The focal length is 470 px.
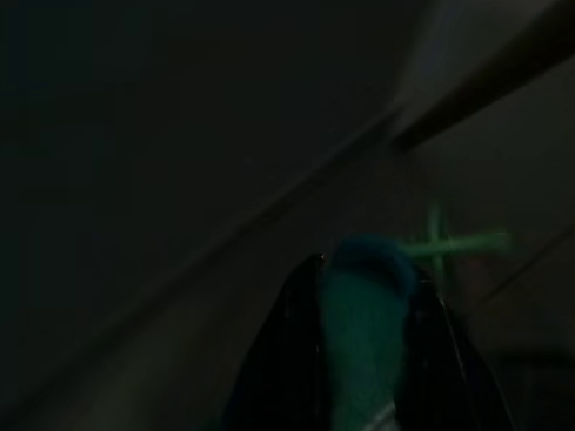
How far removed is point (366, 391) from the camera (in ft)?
0.227

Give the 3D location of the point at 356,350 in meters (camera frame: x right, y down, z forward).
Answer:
(0.011, 0.021, 0.073)

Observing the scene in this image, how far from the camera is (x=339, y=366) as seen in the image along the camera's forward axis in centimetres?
7.1

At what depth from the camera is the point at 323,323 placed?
0.077 meters

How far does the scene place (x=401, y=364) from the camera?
0.236 ft

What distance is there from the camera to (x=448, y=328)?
0.073m

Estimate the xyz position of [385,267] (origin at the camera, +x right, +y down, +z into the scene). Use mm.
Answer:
(18, 10, 88)

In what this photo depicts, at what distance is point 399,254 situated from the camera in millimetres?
90

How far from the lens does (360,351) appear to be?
0.073 m

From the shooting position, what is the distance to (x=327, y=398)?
68 millimetres

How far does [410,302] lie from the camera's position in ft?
0.261

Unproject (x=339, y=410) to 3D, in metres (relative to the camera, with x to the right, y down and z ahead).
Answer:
(0.008, 0.028, 0.068)
